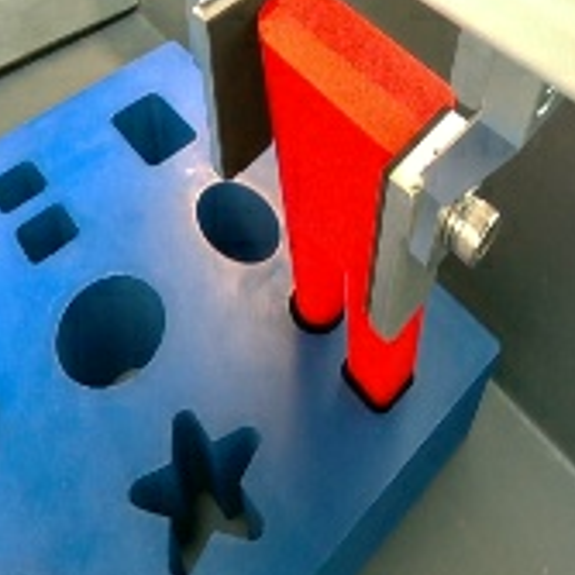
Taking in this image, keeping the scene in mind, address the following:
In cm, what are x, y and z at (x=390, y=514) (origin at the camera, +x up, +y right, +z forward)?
(-6.6, 4.0, 20.3)

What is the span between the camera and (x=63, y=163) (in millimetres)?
265

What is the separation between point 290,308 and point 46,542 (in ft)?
0.358

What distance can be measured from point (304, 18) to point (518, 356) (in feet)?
0.550

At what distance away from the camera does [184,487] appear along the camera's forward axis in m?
0.207

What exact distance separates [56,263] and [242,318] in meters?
0.085

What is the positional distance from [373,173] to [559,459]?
0.554 ft

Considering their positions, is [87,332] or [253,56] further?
[87,332]

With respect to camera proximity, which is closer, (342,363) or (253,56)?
(253,56)

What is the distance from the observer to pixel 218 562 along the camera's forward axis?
0.166 meters

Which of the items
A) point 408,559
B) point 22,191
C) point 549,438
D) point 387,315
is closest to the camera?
point 387,315

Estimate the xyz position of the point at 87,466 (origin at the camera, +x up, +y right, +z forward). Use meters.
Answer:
(-0.046, -0.069, 0.183)

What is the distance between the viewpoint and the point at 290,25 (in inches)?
5.35

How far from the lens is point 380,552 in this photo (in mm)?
217

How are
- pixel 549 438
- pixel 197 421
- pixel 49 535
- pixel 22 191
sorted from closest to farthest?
pixel 49 535
pixel 197 421
pixel 549 438
pixel 22 191

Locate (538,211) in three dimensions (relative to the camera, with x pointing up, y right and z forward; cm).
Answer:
(2.4, 10.6, 22.7)

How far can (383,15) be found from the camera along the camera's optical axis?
26.6 cm

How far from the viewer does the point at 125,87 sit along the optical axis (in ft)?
0.974

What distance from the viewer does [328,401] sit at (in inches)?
7.71

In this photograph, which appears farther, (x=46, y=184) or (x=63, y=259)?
(x=46, y=184)

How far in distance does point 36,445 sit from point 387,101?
0.148m

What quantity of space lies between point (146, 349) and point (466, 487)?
15.2 cm

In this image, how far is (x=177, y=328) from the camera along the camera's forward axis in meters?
0.213
